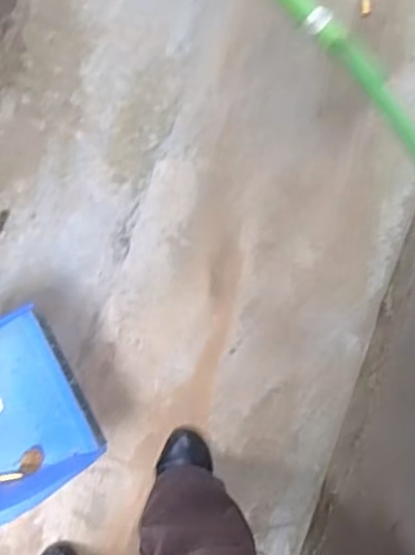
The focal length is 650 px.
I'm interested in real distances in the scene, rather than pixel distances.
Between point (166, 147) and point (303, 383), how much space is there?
1.398 feet

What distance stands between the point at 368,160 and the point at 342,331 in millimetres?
272

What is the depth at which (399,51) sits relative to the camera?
0.999 meters

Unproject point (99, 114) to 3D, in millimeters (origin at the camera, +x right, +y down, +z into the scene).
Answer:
(-161, -244, 992)

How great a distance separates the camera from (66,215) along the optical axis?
0.999 m

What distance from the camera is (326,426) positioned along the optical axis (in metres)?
1.025

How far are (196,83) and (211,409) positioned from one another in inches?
19.95

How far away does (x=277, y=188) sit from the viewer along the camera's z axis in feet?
3.330

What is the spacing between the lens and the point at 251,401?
1031 mm

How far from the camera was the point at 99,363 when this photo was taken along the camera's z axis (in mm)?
1030

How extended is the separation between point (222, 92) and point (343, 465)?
1.948ft

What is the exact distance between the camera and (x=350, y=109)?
99.0 cm

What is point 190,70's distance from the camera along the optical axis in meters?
1.008

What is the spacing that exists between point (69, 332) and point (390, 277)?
0.505 m

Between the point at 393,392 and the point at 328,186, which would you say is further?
the point at 328,186

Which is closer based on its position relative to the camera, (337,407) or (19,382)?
(19,382)

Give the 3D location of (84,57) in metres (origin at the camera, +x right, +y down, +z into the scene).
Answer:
(-0.180, -0.325, 0.976)

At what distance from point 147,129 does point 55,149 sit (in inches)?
5.55

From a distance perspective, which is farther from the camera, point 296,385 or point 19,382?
point 296,385

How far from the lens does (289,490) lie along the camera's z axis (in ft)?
3.369

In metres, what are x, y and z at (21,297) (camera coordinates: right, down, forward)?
(-0.272, 0.029, 0.997)
